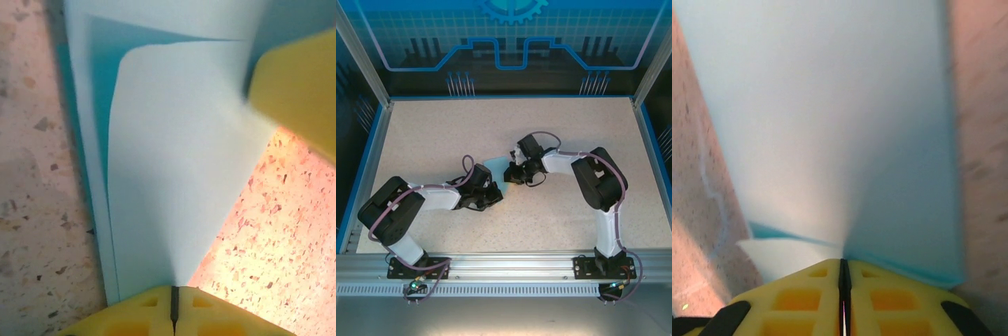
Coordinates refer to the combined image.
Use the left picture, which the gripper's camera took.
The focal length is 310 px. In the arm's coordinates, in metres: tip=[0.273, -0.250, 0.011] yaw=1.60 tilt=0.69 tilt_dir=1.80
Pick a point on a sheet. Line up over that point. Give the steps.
Sheet: at (179, 158)
Where the gripper would land: (169, 298)
Gap right in the image ≈ 0.003 m
Gap up in the image ≈ 0.044 m
Image right, in the arm's axes = (cos(yaw), sin(yaw)) = (cos(1.60), sin(1.60)) = (-0.029, 1.000)
Image up, in the arm's axes = (-sin(yaw), cos(yaw)) = (-1.000, -0.029)
Move = gap right · image right + gap up · image up = 0.003 · (-0.029, 1.000) + 0.044 · (-1.000, -0.029) = (-0.044, 0.002) m
New position = tip + move = (0.273, -0.250) + (-0.044, 0.002) = (0.229, -0.248) m
Length of the move = √((-0.044)² + 0.002²) = 0.044 m
Lined up before moving (within 0.02 m)? 0.044 ≥ 0.02, so no
